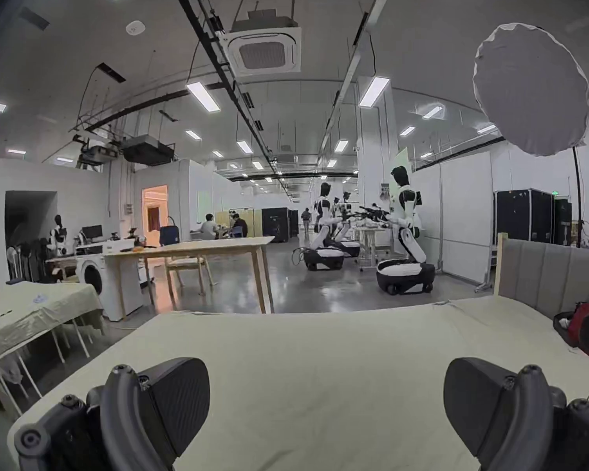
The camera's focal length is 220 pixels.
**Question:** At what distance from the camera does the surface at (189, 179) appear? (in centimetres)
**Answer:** Roughly 640.1 centimetres.

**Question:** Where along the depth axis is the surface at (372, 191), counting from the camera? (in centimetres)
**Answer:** Maybe 561.0 centimetres.

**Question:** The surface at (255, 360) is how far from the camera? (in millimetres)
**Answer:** Around 661 millimetres.

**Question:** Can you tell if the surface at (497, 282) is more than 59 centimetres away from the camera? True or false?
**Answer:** true

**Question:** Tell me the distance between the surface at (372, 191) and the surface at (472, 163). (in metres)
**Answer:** They're about 3.438 metres apart.

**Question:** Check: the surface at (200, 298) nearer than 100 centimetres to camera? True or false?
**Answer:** false

